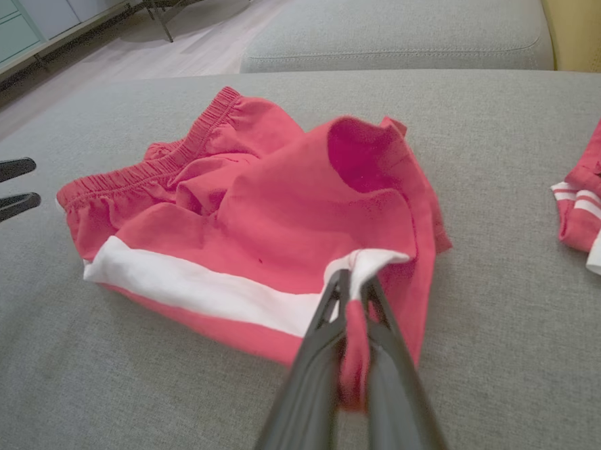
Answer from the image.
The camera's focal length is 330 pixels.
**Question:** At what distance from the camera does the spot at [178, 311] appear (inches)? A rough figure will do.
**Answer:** Close to 6in.

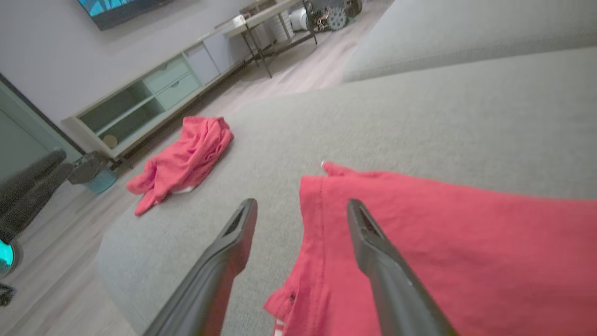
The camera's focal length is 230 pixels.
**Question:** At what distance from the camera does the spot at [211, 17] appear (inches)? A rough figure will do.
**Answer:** Close to 95in.

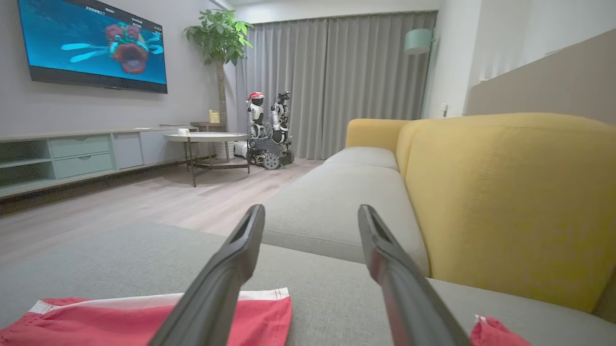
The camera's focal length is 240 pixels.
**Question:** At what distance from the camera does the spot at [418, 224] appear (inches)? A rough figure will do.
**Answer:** Close to 32in.

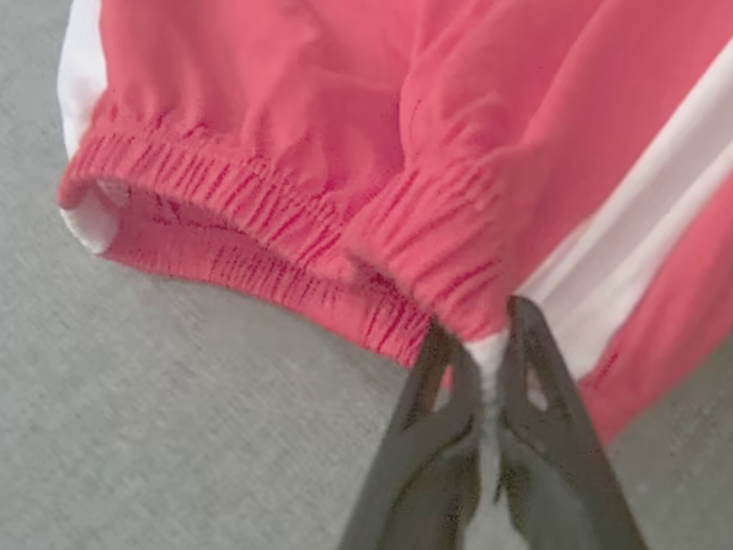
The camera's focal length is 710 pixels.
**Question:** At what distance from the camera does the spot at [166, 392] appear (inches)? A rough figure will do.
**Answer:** Close to 8in.

